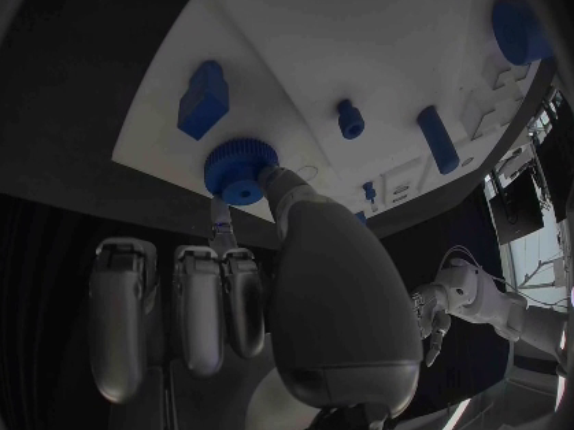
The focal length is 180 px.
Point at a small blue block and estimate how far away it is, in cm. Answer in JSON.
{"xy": [203, 97], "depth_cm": 6.2}
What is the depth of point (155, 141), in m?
0.105
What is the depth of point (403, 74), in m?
0.069
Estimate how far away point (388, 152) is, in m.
0.136
